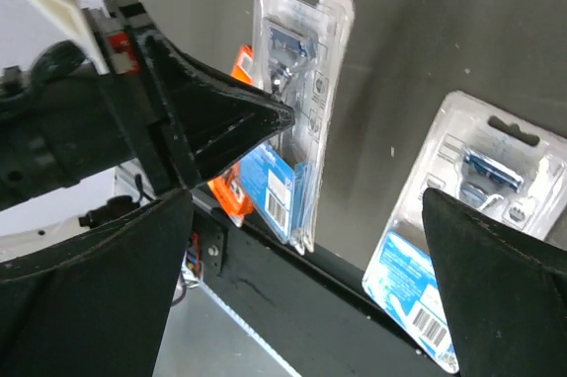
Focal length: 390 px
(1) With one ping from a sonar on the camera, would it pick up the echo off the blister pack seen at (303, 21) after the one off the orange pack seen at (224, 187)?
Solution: no
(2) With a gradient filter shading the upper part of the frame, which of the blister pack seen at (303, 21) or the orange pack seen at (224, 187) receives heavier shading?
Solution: the blister pack
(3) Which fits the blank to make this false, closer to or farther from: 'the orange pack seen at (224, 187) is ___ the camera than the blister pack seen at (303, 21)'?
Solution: closer to
